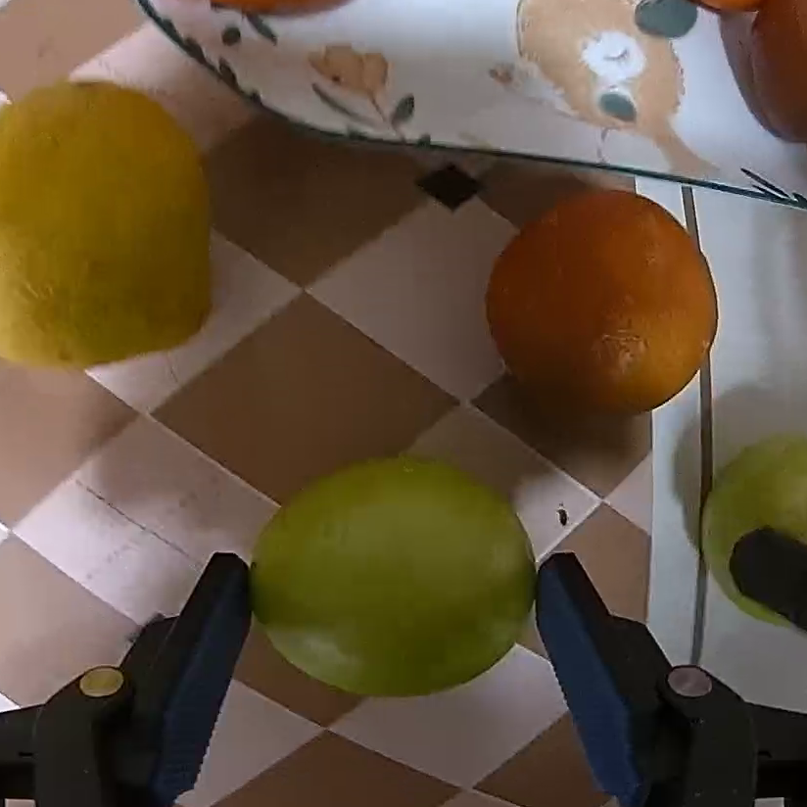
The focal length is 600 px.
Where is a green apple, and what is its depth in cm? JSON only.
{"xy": [396, 577], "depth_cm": 9.8}
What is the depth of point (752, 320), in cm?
18.1
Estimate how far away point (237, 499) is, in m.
0.153
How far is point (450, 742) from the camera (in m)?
0.162
